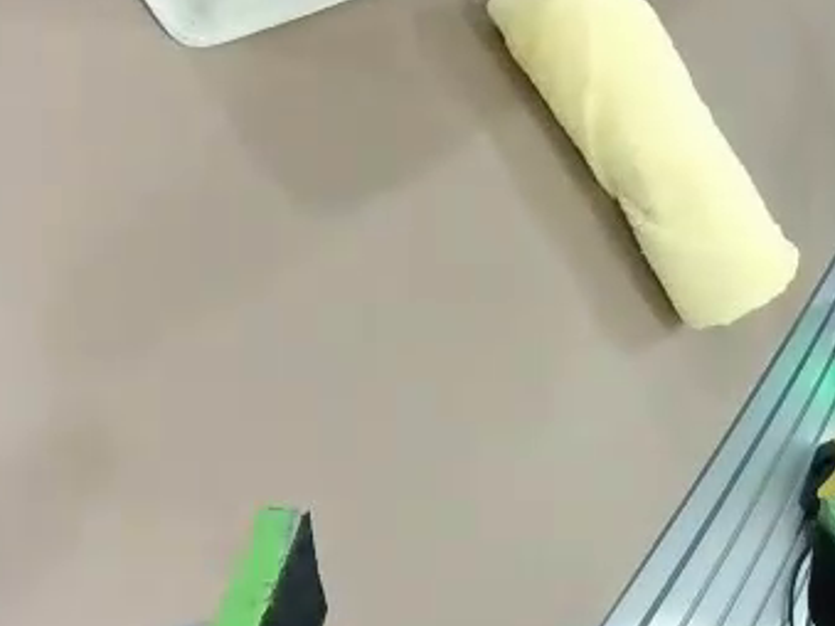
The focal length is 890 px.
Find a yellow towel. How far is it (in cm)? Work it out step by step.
Position in the image: (584, 35)
Opposite edges: (594, 171), (700, 103)
Span in the image = √((700 − 594)² + (171 − 103)²) = 126 px
Physical span ≈ 7.0 cm
Depth = focal length × physical span ÷ span in the image = 890 × 7.0 ÷ 126 = 49.4 cm
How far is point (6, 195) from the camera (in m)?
0.28
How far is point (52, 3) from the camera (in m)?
0.32
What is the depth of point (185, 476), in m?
0.29
